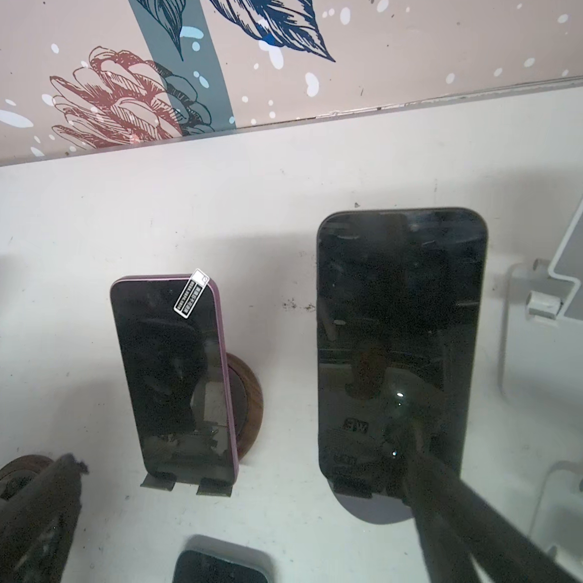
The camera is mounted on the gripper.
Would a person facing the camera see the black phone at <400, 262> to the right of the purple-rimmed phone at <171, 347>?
No.
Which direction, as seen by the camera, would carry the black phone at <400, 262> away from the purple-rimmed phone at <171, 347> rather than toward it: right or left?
Right.
